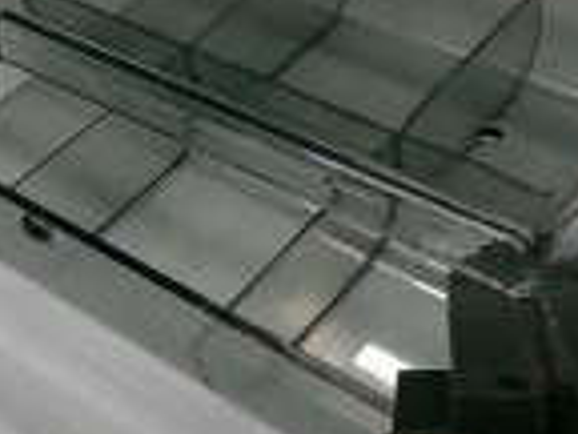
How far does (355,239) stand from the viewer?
0.193 metres

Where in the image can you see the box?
(262,70)

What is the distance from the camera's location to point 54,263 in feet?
0.554

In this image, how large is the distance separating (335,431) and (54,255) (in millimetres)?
61

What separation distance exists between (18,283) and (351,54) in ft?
0.331

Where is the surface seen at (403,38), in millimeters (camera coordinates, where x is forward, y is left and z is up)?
(239, -32, 48)

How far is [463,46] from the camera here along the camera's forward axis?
230 millimetres

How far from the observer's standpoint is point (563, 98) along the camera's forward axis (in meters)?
0.212

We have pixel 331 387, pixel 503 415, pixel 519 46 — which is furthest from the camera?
pixel 519 46

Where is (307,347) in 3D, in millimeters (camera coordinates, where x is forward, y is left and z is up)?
(176, -4, -26)

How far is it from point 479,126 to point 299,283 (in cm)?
5.8

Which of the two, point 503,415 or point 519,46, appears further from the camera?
point 519,46

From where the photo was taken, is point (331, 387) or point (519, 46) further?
point (519, 46)

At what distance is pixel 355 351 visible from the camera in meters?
0.173

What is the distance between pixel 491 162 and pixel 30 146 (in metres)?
0.114

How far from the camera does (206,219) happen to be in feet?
0.675

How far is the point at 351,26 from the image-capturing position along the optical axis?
0.246 meters

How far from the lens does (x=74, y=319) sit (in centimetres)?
19.3
